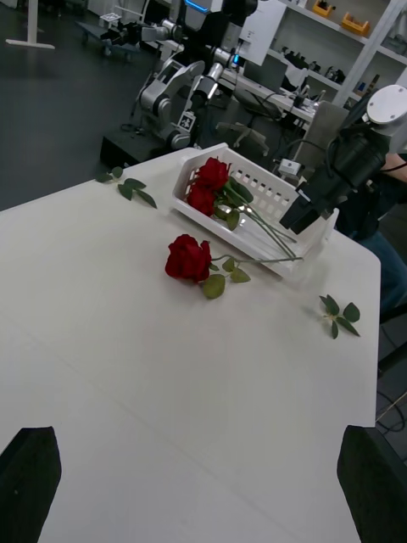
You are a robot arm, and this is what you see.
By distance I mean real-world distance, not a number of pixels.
What's the as-the-crow-flies distance from point x=14, y=193 to point x=349, y=22?
Answer: 492.2 centimeters.
what is distance between point x=123, y=376 and point x=97, y=450
Answer: 9.7 centimeters.
Next, the distance between point x=81, y=198 and point x=384, y=417.
Answer: 183.0 centimeters.
Depth reading at point x=123, y=376?
Answer: 44.2 centimeters.
Checking: how far is point x=81, y=198 from my camera right now?
Answer: 69.6 centimeters.
Give me the range from the camera to point x=237, y=299.
Answer: 64.0 centimeters.
Please tell me the depth of point x=384, y=417 as seen from the camera.
Answer: 172.0 centimeters.
